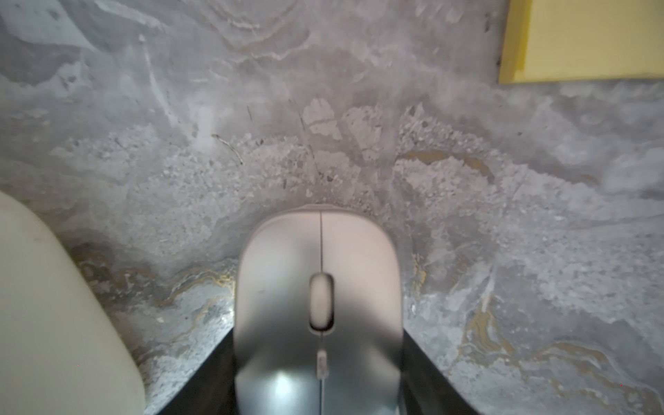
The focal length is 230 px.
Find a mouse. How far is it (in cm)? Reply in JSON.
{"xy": [319, 327], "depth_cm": 7.3}
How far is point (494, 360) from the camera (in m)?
0.116
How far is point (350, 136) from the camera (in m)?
0.093
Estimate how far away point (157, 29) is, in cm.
8.6
